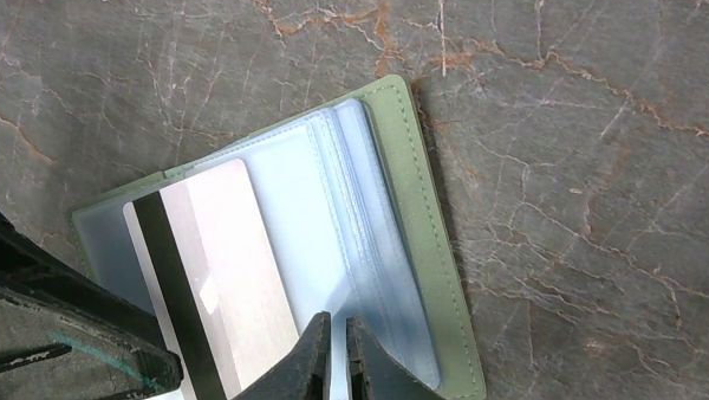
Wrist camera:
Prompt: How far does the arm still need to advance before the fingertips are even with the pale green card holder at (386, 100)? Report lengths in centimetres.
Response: The pale green card holder at (386, 100) is 4.9 centimetres ahead.

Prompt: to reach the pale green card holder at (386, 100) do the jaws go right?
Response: Yep

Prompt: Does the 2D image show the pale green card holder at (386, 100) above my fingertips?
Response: Yep.

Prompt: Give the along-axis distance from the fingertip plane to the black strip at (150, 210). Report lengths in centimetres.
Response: About 4.4 centimetres along the axis.

